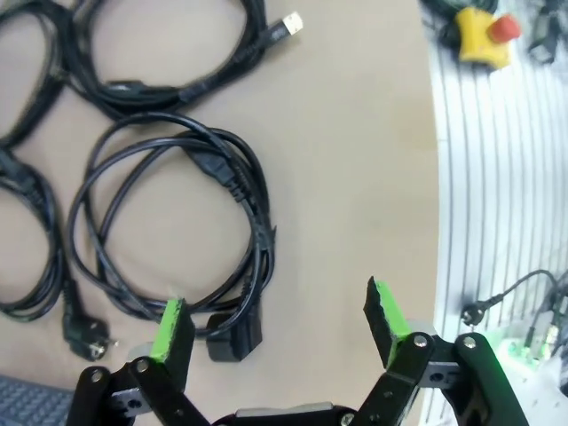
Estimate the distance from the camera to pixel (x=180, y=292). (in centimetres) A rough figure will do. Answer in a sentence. It's 24 cm away.
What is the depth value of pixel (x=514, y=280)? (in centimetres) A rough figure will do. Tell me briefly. Roughly 43 cm from the viewpoint.
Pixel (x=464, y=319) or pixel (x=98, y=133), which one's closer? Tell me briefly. Pixel (x=98, y=133), it seems.
